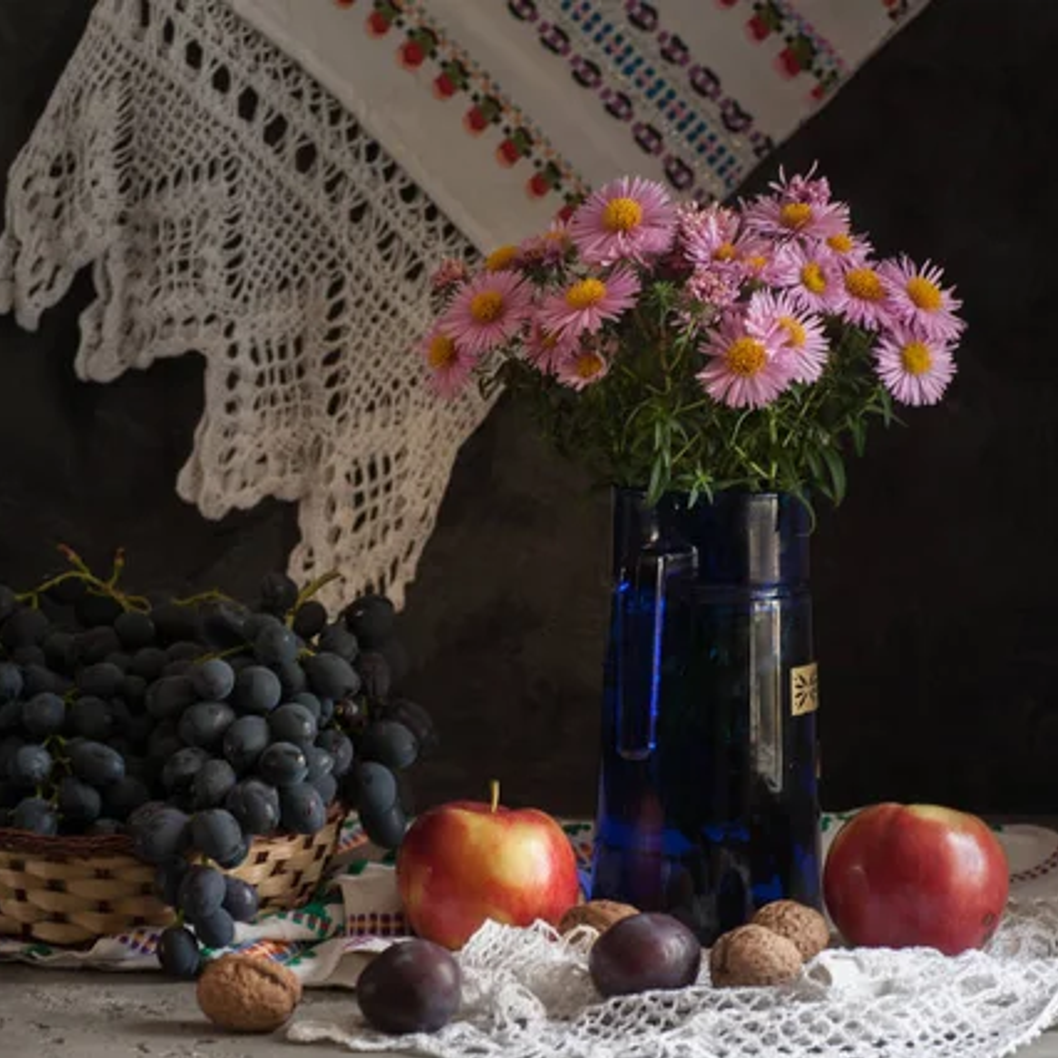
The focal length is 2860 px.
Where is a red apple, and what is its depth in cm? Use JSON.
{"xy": [915, 880], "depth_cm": 118.4}
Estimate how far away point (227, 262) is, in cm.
134.8
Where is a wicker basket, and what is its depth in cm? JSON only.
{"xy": [78, 875], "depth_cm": 119.4}
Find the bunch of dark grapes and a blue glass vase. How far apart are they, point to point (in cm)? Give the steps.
Bunch of dark grapes: at (152, 728), depth ≈ 122.6 cm
Blue glass vase: at (711, 709), depth ≈ 119.1 cm
Gap across the image ≈ 23.6 cm
Depth gap = 122.6 - 119.1 = 3.5 cm
Total distance = √(gap across the image² + depth gap²) = √(23.6² + 3.5²) = 23.9 cm
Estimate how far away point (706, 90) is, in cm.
133.6
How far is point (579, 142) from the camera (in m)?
1.334
